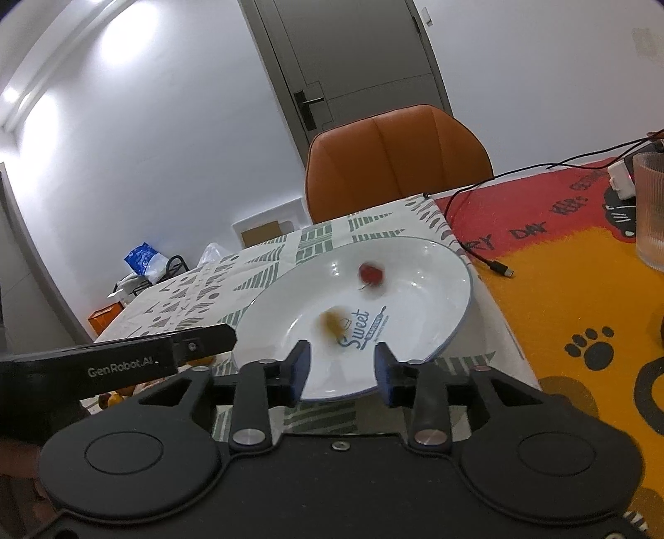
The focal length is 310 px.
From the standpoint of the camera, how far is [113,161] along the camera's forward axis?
5.210 feet

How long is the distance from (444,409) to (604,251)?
0.310 meters

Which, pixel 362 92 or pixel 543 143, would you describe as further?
pixel 362 92

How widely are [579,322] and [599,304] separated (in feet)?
0.104

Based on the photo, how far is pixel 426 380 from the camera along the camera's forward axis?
0.275 ft

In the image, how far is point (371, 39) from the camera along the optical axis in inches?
51.83

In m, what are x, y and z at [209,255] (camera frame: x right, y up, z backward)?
(-0.774, 0.108, -1.713)

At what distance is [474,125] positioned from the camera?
129.5cm

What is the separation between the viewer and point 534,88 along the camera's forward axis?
27.79 inches

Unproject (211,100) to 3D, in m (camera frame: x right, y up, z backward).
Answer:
(-0.744, 0.990, -1.467)

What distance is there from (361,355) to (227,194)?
1735 mm

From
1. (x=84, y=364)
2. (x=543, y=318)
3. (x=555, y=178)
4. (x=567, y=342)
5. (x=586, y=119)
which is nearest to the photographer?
(x=84, y=364)

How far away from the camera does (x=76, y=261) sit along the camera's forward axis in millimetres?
1928

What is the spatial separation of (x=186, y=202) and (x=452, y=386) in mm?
2010

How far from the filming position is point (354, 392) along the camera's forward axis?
0.168m

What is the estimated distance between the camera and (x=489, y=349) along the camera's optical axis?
0.642ft

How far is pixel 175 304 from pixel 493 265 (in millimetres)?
484

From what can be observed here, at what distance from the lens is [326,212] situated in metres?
0.723

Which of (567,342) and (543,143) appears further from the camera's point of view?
(543,143)

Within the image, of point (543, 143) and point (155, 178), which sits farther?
point (155, 178)

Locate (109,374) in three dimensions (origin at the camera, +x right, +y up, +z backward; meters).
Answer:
(-0.091, -0.040, -0.092)

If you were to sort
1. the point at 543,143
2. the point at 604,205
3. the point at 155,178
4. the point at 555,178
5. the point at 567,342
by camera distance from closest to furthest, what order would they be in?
the point at 567,342 → the point at 604,205 → the point at 555,178 → the point at 543,143 → the point at 155,178

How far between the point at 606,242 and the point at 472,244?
0.169 m
